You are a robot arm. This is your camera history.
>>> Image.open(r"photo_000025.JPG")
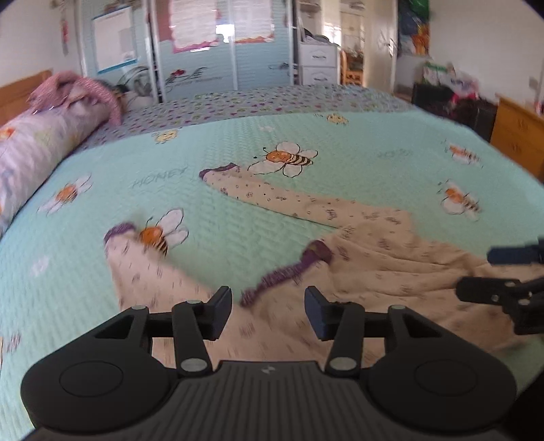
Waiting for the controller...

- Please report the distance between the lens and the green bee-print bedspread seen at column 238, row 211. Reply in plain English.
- Approximately 16 in.
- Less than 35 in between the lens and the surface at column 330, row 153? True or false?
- true
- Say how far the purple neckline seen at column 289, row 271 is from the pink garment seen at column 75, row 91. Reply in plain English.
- Just about 47 in.
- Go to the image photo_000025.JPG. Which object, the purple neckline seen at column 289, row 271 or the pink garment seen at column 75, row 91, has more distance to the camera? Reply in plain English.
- the pink garment
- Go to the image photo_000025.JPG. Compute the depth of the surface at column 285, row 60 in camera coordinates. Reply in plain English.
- Estimated at 76 in.
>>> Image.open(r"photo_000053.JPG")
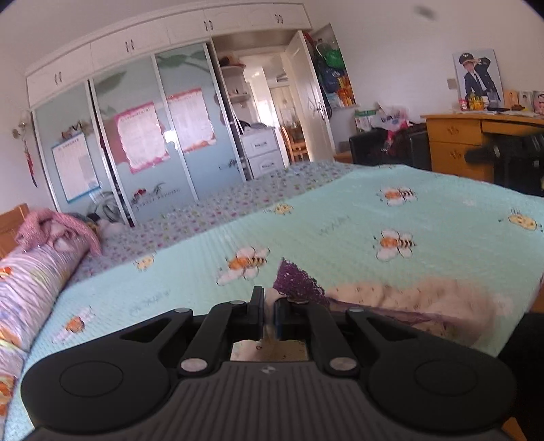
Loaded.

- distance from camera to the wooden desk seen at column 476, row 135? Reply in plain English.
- Looks like 39 in.
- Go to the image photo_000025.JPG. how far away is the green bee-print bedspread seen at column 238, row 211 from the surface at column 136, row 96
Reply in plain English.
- Just about 60 in.
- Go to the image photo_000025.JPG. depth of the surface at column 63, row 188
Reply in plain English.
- Its depth is about 21 in.
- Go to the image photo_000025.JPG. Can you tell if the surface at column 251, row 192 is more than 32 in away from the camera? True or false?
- false
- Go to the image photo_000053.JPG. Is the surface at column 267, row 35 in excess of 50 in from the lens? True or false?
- true
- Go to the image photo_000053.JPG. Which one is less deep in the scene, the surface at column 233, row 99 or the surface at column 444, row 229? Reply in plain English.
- That's the surface at column 444, row 229.
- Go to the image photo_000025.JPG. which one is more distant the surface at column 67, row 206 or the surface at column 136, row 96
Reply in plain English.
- The surface at column 136, row 96 is the more distant one.
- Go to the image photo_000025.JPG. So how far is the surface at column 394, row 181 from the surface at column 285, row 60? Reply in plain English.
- ~82 in
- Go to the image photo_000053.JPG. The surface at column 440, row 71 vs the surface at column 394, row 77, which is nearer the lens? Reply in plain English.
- I'd say the surface at column 440, row 71.
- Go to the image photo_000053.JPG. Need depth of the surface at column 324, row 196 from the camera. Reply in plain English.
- Its depth is about 39 in.
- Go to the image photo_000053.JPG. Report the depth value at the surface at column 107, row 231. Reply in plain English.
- 59 in from the camera.
